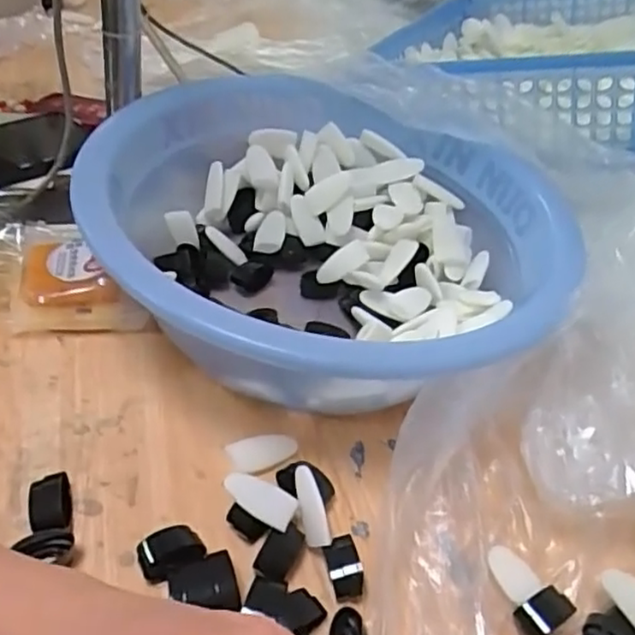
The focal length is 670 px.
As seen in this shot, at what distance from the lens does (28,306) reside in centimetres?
45.7

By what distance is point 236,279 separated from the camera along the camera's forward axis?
0.54m

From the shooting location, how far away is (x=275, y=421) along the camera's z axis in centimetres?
44.0

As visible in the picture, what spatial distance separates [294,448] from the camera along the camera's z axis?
0.42 meters

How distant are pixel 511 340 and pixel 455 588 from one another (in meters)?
0.14

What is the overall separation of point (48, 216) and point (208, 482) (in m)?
0.27

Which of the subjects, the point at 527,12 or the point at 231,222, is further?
the point at 527,12

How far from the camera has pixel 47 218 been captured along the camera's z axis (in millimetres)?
540

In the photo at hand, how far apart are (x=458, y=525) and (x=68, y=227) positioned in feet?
1.22

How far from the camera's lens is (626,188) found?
1.772ft

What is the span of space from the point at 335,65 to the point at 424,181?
0.13 metres

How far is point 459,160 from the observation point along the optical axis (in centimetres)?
59.5

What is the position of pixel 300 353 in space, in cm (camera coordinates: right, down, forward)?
(-0.9, 1.8, 34.1)

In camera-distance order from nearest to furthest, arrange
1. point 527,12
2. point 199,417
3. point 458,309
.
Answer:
point 199,417 < point 458,309 < point 527,12

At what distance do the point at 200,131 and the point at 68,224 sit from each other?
0.14 metres

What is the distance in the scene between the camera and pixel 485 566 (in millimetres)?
373

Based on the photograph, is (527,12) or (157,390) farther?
(527,12)

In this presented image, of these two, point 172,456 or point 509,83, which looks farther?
point 509,83

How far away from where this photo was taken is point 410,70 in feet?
1.93

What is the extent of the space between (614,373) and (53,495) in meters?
0.34

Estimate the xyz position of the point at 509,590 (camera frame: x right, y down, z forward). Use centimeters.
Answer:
(10.6, 15.1, 37.1)

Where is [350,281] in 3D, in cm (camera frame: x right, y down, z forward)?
(2.6, -2.9, 53.3)

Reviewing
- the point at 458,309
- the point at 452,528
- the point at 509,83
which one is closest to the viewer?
the point at 452,528
